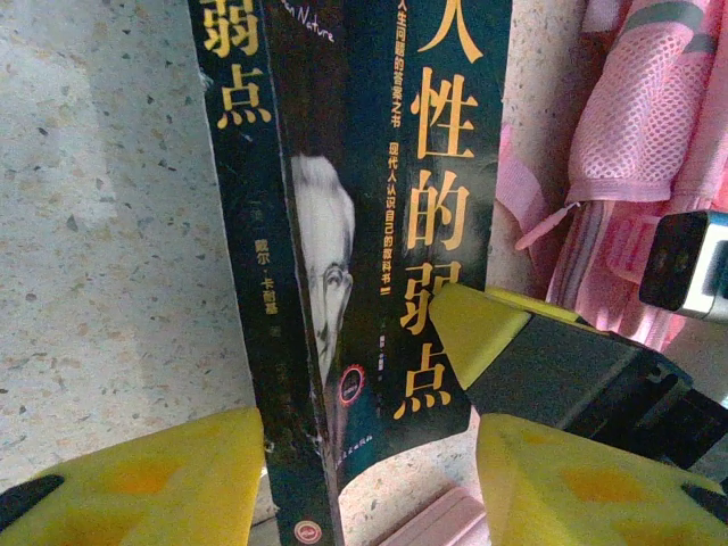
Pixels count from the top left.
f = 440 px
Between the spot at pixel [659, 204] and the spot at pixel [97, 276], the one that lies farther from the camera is the spot at pixel [659, 204].
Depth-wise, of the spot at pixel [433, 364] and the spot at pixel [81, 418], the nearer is the spot at pixel [81, 418].
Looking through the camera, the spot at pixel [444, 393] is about 19.9 cm away.
